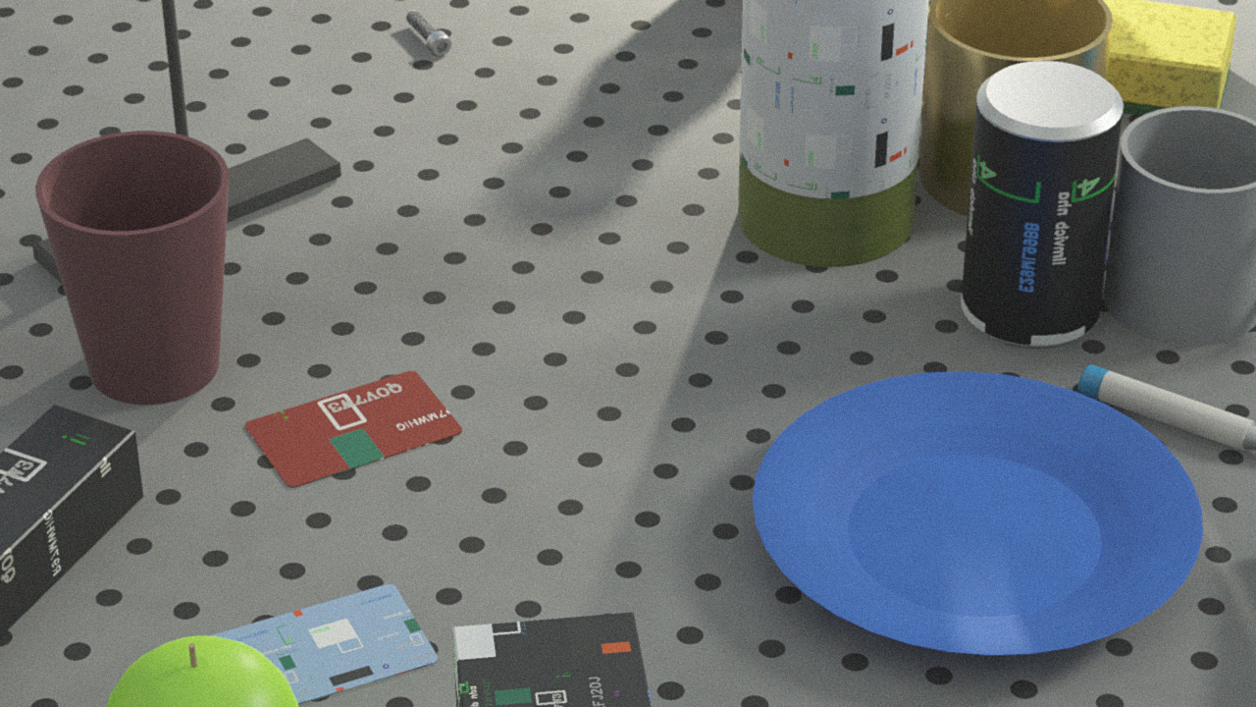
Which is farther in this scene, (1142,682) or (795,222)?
(795,222)

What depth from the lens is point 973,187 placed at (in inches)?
53.83

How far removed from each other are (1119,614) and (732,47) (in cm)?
50.9

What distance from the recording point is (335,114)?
1.565 metres

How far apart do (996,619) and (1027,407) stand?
0.445 feet

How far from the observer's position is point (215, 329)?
4.459 feet

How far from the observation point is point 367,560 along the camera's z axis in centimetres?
127.1

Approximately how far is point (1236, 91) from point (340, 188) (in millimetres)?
480

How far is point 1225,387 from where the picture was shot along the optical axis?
4.493 feet

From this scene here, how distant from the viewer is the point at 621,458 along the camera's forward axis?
1.328 metres

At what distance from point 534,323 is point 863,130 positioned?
0.594 feet

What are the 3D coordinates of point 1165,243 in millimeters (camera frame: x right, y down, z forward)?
(248, -51, 1367)

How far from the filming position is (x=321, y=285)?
1438 millimetres

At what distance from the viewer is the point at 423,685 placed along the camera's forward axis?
120.7 centimetres

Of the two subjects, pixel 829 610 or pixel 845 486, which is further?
pixel 845 486

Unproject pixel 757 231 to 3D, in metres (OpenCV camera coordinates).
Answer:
(0.063, -0.060, 1.458)

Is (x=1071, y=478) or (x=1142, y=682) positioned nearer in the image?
(x=1142, y=682)
